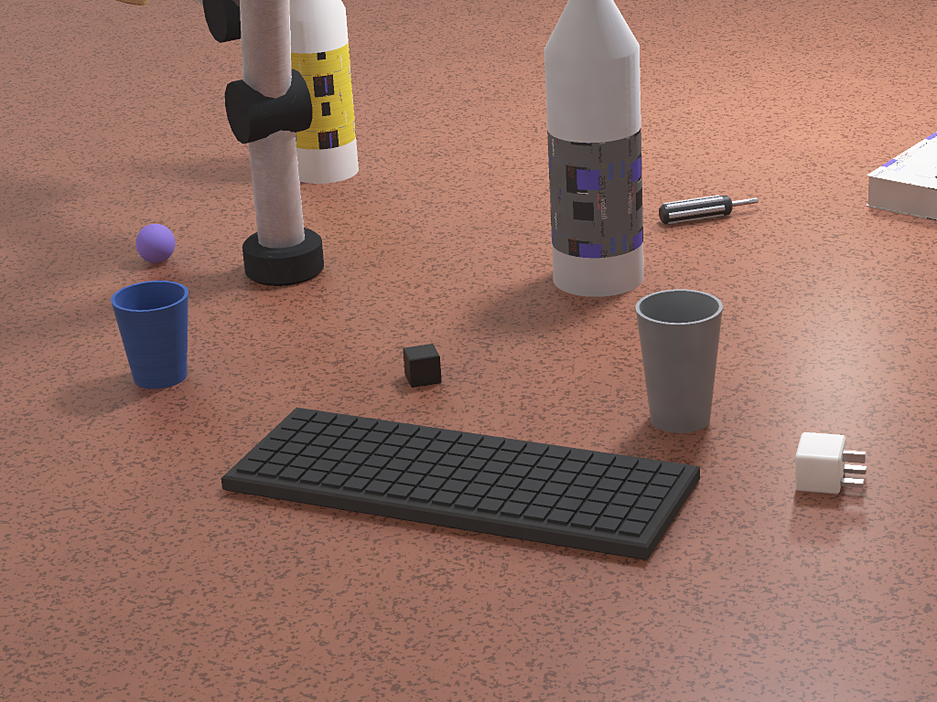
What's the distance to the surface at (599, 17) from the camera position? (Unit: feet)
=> 6.1 feet
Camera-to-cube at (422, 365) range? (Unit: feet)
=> 5.9 feet
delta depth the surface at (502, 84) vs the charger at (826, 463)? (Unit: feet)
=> 3.3 feet
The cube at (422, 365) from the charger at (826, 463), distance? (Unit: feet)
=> 1.3 feet
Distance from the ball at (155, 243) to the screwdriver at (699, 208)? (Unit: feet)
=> 1.8 feet
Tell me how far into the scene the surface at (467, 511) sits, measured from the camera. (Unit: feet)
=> 5.1 feet
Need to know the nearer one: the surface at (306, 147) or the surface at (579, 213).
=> The surface at (579, 213)
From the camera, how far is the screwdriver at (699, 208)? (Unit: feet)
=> 6.9 feet
